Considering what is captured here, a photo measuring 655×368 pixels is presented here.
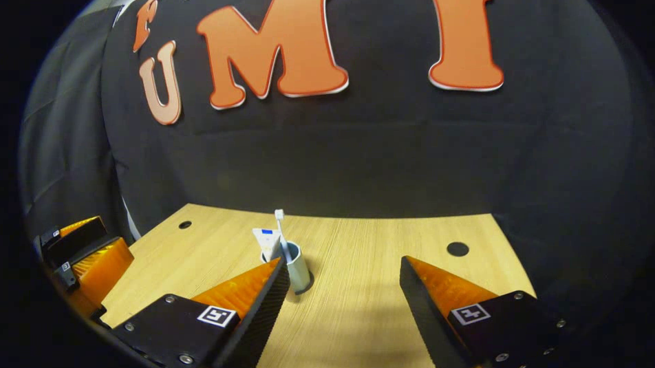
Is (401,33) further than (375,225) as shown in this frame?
No

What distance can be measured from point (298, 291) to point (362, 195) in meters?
0.309

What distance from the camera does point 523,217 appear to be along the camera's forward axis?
1.480 feet

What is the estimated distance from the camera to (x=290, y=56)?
37.7 centimetres

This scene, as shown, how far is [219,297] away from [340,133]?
1.392 ft

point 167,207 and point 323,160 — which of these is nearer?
point 323,160

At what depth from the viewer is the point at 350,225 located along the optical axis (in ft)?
2.135

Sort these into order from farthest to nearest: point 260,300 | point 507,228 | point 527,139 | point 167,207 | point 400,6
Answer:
1. point 167,207
2. point 507,228
3. point 527,139
4. point 400,6
5. point 260,300

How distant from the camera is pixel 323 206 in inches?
24.27

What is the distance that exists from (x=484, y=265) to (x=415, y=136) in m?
0.406

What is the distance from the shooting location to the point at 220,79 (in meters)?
0.437

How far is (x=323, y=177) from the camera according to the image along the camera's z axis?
549 mm

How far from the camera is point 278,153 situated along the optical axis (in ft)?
1.755

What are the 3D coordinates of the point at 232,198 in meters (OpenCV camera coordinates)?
(-0.320, 0.059, 0.700)

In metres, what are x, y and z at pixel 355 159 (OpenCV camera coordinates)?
(0.063, -0.063, 0.492)

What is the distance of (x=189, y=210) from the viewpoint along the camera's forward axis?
32.06 inches

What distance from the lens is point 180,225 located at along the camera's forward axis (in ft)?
2.378

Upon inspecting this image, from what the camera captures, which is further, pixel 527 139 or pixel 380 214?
pixel 380 214

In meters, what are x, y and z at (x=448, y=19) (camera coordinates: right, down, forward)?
(0.219, -0.341, 0.250)

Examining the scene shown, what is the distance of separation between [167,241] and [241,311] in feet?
2.610

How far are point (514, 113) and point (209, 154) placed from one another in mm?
806

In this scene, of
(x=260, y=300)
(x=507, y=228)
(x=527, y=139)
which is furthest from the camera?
(x=507, y=228)

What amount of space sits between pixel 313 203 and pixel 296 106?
30.3cm
